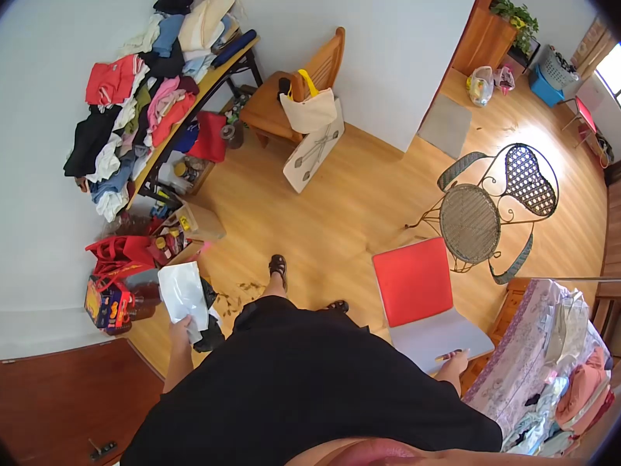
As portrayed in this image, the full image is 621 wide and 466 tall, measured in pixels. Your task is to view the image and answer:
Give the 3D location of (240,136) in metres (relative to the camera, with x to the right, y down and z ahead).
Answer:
(-0.545, -0.758, 1.716)

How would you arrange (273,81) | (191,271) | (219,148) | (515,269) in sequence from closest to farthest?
(191,271), (515,269), (273,81), (219,148)

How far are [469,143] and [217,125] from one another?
6.512 ft

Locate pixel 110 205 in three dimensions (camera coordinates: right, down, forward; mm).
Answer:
(-984, -133, 873)

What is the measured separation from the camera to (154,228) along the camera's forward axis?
151.1 cm

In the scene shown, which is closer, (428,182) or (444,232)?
(444,232)

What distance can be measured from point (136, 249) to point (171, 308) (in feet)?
2.971

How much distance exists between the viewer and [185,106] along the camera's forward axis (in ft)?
3.143

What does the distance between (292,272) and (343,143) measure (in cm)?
93.8

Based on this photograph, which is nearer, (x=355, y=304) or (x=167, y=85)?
(x=167, y=85)

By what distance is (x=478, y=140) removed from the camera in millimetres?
1502

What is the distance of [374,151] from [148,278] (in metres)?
1.810

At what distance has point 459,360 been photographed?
587 mm

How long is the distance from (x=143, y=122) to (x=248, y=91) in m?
1.109

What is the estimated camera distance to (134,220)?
133.0 cm

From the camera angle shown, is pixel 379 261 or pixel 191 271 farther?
pixel 379 261

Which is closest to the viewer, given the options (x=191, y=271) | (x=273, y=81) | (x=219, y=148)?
(x=191, y=271)

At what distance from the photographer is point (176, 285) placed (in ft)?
2.050

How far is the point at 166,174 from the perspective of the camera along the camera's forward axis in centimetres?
149.6

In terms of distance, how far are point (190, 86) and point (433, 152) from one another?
155.8 centimetres

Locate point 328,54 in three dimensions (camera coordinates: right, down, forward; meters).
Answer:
(0.087, -0.778, 0.830)

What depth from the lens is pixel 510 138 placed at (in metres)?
1.487

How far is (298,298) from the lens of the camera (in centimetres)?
146.7
